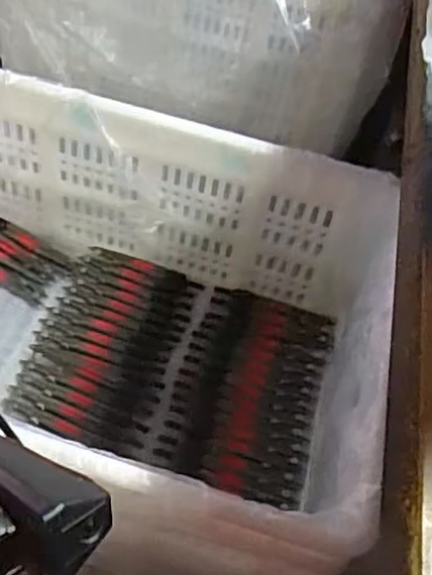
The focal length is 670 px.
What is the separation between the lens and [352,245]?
64.1 centimetres

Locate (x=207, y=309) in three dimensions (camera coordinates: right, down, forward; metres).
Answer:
(-0.010, 0.024, 0.699)

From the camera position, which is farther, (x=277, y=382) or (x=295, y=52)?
(x=295, y=52)

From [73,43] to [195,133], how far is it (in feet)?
1.045

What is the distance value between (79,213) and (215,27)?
0.924ft

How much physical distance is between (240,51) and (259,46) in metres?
0.027

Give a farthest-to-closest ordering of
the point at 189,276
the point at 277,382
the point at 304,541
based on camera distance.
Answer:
1. the point at 189,276
2. the point at 277,382
3. the point at 304,541

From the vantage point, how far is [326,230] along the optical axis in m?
0.634

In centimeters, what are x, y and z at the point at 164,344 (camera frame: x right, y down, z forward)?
(-5.2, 5.8, 65.7)

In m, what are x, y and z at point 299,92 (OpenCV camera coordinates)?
(0.098, -0.229, 0.821)

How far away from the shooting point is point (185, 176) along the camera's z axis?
24.60 inches

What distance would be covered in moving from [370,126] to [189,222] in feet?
0.945

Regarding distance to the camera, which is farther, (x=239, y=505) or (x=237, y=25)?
(x=237, y=25)

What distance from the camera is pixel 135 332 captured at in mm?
661

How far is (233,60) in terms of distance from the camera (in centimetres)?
81.2

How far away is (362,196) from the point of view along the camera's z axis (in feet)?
1.972

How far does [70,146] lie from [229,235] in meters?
0.175

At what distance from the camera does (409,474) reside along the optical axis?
0.279m

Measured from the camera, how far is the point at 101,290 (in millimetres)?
694

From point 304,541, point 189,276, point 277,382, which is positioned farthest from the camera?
point 189,276

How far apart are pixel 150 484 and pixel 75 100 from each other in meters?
0.367

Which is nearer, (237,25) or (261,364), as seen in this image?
(261,364)

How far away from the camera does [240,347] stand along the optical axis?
26.28 inches
